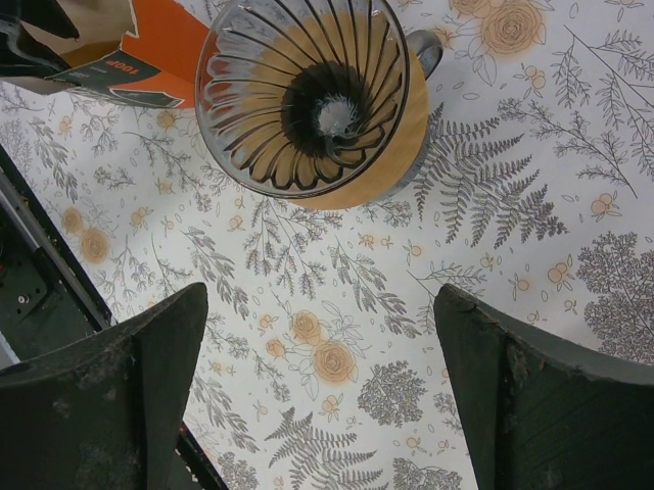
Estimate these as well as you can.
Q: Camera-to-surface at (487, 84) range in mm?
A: 315 mm
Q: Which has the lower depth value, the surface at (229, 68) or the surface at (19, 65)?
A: the surface at (229, 68)
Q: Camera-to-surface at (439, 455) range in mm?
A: 347 mm
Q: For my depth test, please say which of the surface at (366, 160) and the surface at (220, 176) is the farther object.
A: the surface at (220, 176)
